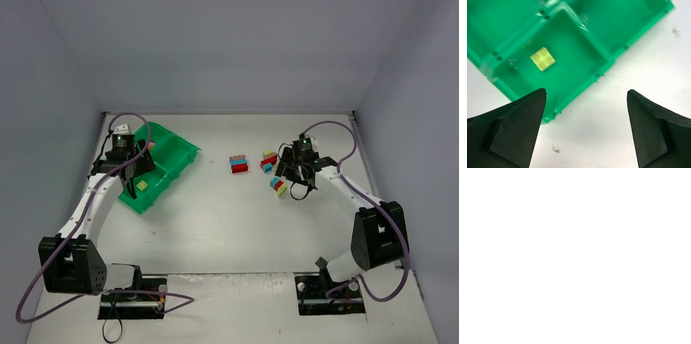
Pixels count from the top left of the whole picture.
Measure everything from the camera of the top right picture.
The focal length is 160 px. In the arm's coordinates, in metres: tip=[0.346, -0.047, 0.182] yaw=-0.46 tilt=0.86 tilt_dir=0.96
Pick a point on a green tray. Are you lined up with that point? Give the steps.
Green tray: pixel (585, 28)
Going straight down, the gripper lands at: (573, 80)
Gap right in the picture: about 0.011 m
Gap up in the picture: about 0.081 m
Picture right, in the arm's axes = (cos(yaw), sin(yaw)) = (cos(-0.46), sin(-0.46)) = (0.896, -0.444)
Picture up, in the arm's axes = (-sin(yaw), cos(yaw)) = (0.444, 0.896)
Move = gap right * picture right + gap up * picture up = 0.011 * (0.896, -0.444) + 0.081 * (0.444, 0.896) = (0.046, 0.068) m
Goal = tip + move = (0.346, -0.047) + (0.046, 0.068) = (0.392, 0.021) m
Length of the move = sqrt(0.046^2 + 0.068^2) = 0.082 m
Lined up (within 0.02 m)? 0.082 >= 0.02, so no
